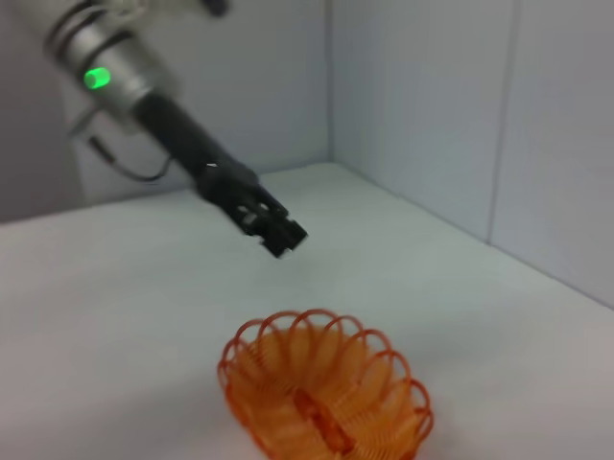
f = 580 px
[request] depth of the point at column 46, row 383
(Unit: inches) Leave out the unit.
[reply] 19.1
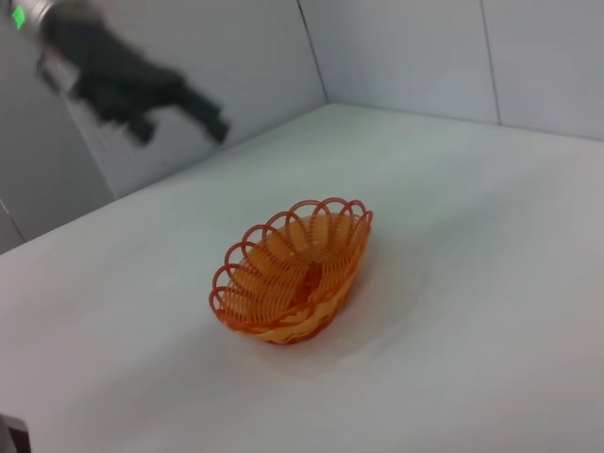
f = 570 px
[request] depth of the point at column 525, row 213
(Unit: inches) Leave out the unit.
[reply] 19.5
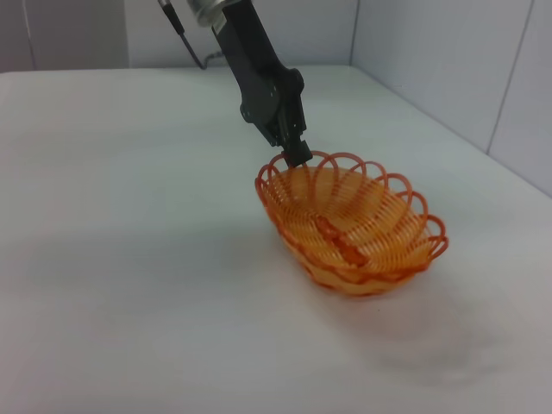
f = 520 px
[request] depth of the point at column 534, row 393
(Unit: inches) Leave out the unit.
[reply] 13.5
